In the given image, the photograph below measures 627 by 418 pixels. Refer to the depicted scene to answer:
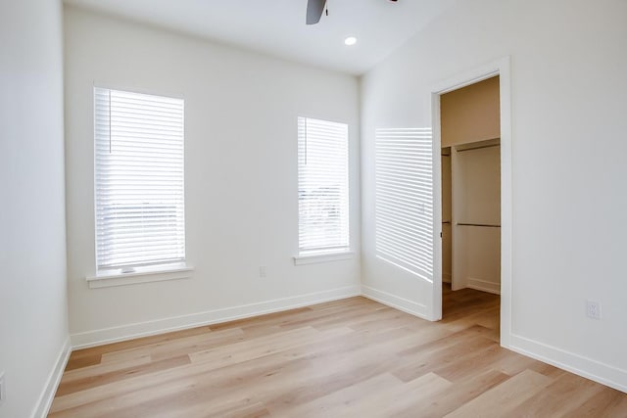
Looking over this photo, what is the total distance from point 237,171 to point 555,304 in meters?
3.10

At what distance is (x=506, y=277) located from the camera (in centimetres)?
280

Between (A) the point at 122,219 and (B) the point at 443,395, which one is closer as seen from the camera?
(B) the point at 443,395

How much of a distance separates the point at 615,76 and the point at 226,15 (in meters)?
3.10

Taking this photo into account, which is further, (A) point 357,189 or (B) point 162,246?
(A) point 357,189

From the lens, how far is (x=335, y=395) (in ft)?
6.93

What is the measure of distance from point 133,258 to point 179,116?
1458mm

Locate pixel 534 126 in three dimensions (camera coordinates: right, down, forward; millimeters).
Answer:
(1772, -660, 2621)

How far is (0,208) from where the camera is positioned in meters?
1.43

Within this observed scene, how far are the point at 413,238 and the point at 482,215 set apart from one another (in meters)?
1.65

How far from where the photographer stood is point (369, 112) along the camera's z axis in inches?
169

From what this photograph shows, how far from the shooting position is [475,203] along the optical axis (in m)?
4.77

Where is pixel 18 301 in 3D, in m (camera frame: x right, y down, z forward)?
(-1.46, 0.46, 1.62)

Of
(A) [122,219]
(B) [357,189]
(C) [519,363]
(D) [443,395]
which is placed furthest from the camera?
(B) [357,189]

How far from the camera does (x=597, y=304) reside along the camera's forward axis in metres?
2.28

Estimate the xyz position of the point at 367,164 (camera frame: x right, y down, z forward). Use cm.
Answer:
(72, -58, 434)

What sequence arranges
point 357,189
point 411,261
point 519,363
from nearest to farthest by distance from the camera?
point 519,363 < point 411,261 < point 357,189

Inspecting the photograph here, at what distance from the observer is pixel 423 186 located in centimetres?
355

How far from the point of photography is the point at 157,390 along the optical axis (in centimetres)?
220

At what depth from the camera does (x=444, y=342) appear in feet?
9.57

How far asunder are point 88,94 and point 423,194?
3.35m

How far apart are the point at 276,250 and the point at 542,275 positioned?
2.57m
